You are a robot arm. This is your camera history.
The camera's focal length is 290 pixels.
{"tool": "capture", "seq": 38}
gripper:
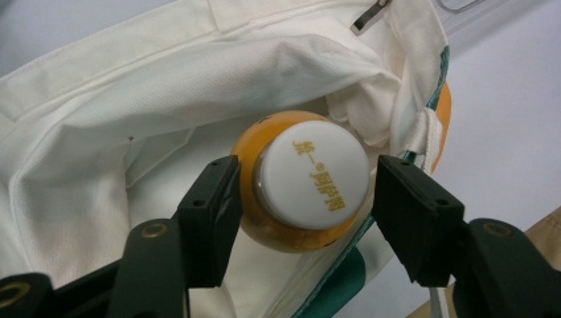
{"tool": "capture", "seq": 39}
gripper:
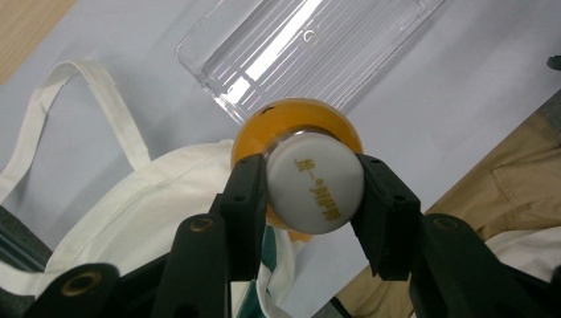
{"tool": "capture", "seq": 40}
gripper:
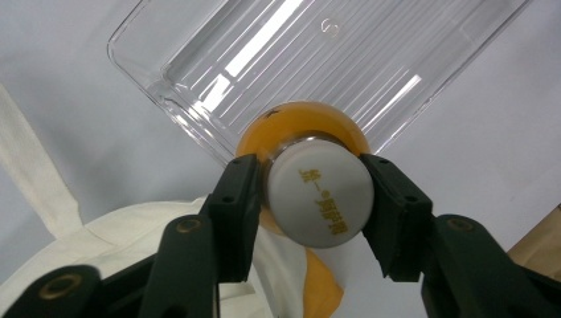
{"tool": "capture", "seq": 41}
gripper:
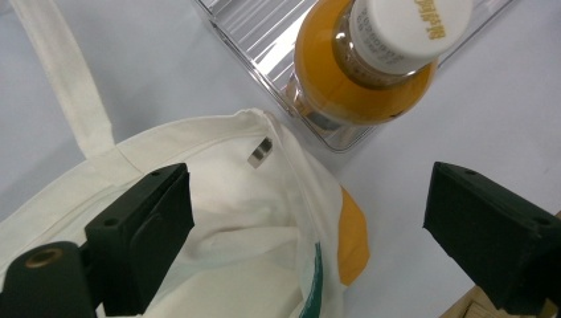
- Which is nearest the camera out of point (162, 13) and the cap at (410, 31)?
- The cap at (410, 31)
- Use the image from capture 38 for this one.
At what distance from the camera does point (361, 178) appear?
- 7.1 centimetres
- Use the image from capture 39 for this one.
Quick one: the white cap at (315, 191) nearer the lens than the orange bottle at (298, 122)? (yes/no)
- Yes
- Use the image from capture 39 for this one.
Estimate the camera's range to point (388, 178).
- 8.7 centimetres
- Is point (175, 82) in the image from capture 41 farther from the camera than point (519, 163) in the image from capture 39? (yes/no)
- No
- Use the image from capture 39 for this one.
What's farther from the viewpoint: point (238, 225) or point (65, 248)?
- Point (65, 248)
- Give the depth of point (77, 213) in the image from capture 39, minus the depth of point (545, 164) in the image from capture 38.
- 11.6 centimetres
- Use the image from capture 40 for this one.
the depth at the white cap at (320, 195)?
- 8.5 centimetres
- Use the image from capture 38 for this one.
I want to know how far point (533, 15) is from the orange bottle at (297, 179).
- 34.6 centimetres
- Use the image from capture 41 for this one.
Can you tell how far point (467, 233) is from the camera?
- 7.9 centimetres
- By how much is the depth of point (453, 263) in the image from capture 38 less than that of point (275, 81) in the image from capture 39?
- 28.3 centimetres
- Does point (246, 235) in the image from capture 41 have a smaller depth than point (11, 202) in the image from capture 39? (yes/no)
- Yes
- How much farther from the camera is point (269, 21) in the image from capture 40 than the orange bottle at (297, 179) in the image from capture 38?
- 15.5 centimetres
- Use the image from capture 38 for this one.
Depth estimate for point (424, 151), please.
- 13.5 centimetres
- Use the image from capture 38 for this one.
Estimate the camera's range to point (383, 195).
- 9.5 centimetres
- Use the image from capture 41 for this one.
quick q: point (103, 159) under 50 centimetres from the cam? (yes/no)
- Yes
